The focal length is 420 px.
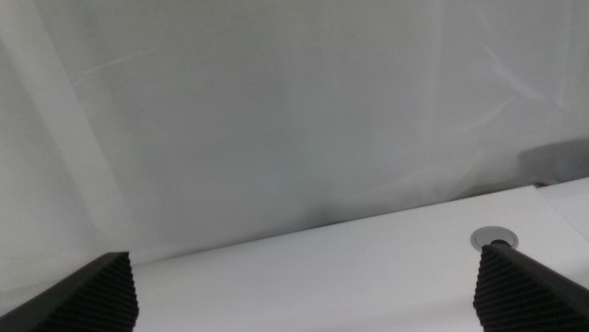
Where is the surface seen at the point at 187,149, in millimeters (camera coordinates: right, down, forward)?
(-152, -22, 590)

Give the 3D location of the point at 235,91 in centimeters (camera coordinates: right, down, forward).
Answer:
(-7.9, -9.8, 55.4)

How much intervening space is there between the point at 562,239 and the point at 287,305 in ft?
1.16

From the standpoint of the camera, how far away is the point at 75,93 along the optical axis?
0.54 m

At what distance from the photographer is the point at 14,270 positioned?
0.69m

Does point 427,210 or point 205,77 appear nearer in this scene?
point 205,77

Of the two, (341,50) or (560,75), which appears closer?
(341,50)

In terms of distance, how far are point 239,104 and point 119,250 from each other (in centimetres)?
32.3

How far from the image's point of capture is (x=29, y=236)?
656mm

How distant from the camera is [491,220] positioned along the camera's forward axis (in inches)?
22.70

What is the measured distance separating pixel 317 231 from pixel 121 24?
38.0 cm

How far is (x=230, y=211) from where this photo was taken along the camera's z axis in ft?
2.13

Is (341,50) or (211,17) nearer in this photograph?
(211,17)

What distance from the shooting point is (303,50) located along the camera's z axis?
1.760 feet

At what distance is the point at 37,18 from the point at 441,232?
0.57 m

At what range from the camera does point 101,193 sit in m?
0.62

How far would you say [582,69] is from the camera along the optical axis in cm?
60.7

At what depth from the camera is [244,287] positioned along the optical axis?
22.00 inches

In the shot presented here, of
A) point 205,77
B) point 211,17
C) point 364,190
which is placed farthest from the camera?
point 364,190

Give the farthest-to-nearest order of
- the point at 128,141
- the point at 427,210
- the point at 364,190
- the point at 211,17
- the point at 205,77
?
the point at 364,190 > the point at 427,210 > the point at 128,141 > the point at 205,77 > the point at 211,17

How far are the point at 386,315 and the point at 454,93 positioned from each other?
0.32 m

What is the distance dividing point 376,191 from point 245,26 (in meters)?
0.32

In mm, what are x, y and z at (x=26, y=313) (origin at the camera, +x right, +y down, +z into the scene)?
(-53, 29, 83)
